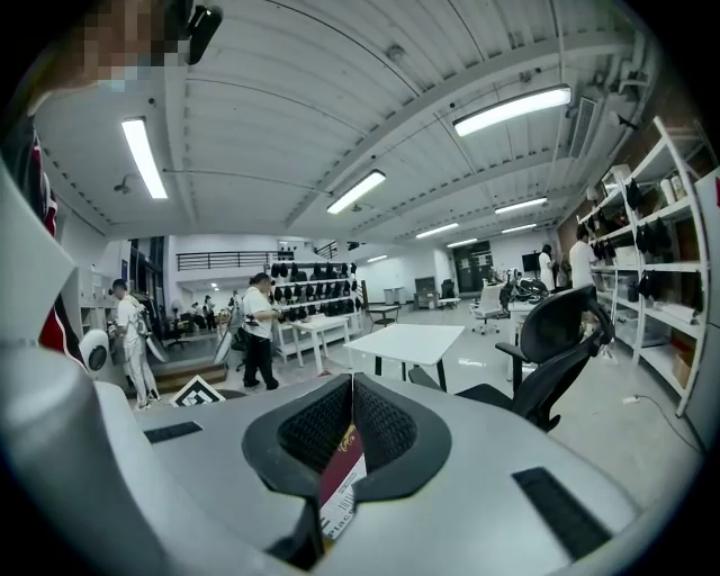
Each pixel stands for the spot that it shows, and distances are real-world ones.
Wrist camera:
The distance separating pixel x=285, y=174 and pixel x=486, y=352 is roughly 4.00 m.
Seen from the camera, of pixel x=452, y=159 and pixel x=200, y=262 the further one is pixel x=200, y=262.
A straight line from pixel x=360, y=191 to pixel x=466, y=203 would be 3.04 m long.
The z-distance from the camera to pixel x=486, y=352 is 2.14 m.
